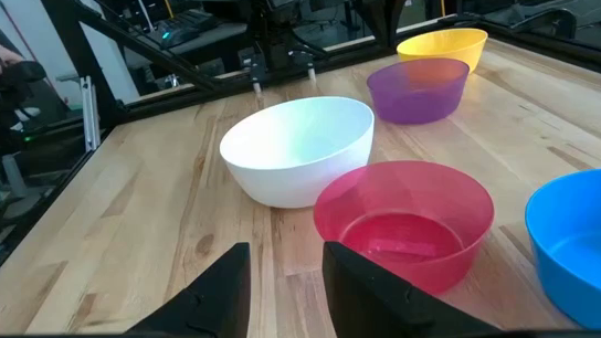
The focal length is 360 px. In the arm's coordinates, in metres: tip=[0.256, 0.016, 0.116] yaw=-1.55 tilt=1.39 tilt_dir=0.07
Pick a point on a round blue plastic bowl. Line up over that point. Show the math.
Round blue plastic bowl: at (566, 204)
Spot straight below the gripper: below the image
Gap right in the image ~ 0.172 m
Gap up in the image ~ 0.113 m
Image right, in the arm's axes = (cos(yaw), sin(yaw)) = (cos(-1.55), sin(-1.55)) = (0.021, -1.000)
Image up, in the arm's axes = (-sin(yaw), cos(yaw)) = (1.000, 0.021)
Move = gap right * image right + gap up * image up = 0.172 * (0.021, -1.000) + 0.113 * (1.000, 0.021) = (0.117, -0.170) m
Goal = tip + move = (0.256, 0.016) + (0.117, -0.170) = (0.373, -0.154) m
Length of the move = sqrt(0.117**2 + (-0.170)**2) = 0.206 m
Already lined up (within 0.02 m)? 0.206 >= 0.02, so no
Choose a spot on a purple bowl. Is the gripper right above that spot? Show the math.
Purple bowl: at (417, 87)
Spot straight below the gripper: below the image
Gap right in the image ~ 0.166 m
Gap up in the image ~ 0.359 m
Image right, in the arm's axes = (cos(yaw), sin(yaw)) = (cos(-1.55), sin(-1.55)) = (0.021, -1.000)
Image up, in the arm's axes = (-sin(yaw), cos(yaw)) = (1.000, 0.021)
Move = gap right * image right + gap up * image up = 0.166 * (0.021, -1.000) + 0.359 * (1.000, 0.021) = (0.362, -0.158) m
Goal = tip + move = (0.256, 0.016) + (0.362, -0.158) = (0.618, -0.142) m
Length of the move = sqrt(0.362**2 + (-0.158)**2) = 0.395 m
Lined up (within 0.02 m)? 0.395 >= 0.02, so no
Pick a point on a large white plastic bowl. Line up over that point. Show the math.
Large white plastic bowl: at (301, 143)
Spot straight below the gripper: below the image
Gap right in the image ~ 0.014 m
Gap up in the image ~ 0.315 m
Image right, in the arm's axes = (cos(yaw), sin(yaw)) = (cos(-1.55), sin(-1.55)) = (0.021, -1.000)
Image up, in the arm's axes = (-sin(yaw), cos(yaw)) = (1.000, 0.021)
Move = gap right * image right + gap up * image up = 0.014 * (0.021, -1.000) + 0.315 * (1.000, 0.021) = (0.315, -0.007) m
Goal = tip + move = (0.256, 0.016) + (0.315, -0.007) = (0.571, 0.009) m
Length of the move = sqrt(0.315**2 + (-0.007)**2) = 0.315 m
Already lined up (within 0.02 m)? 0.315 >= 0.02, so no
